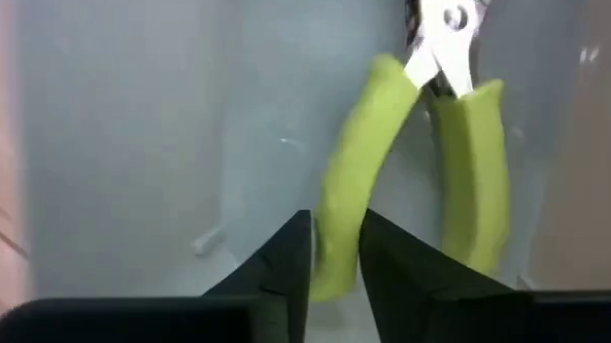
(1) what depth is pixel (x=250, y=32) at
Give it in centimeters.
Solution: 13cm
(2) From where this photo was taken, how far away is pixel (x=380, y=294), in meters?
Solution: 0.08m
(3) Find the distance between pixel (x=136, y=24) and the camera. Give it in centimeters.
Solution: 14cm
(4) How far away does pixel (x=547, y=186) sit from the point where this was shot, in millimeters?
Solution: 120mm
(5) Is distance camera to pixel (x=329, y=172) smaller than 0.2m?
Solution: Yes
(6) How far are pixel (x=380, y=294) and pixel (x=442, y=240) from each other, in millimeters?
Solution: 47mm
